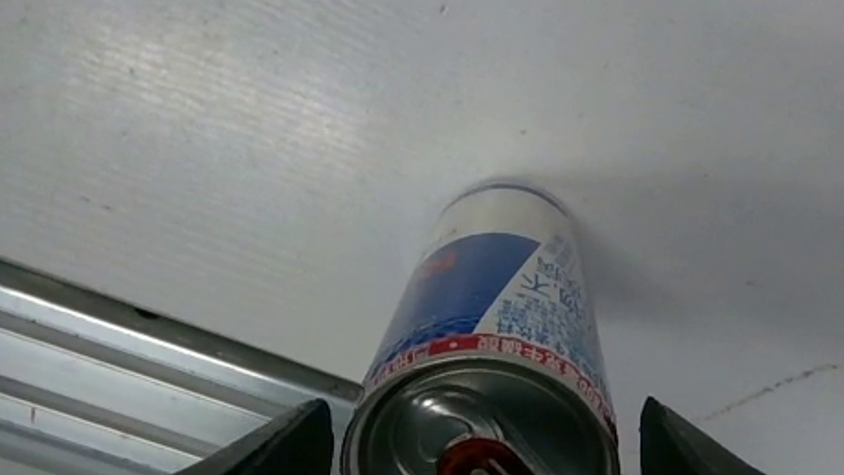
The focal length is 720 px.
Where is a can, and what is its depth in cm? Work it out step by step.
Position in the image: (479, 461)
Endpoints: (357, 404), (603, 369)
Apparent span = sqrt((603 - 357)**2 + (404 - 369)**2) = 248 px
Real span ~ 4.7 cm
Depth = focal length * real span / apparent span = 720 * 4.7 / 248 = 13.6 cm
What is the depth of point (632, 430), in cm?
28.2
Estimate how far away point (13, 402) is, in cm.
28.4
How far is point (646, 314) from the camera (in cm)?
26.2
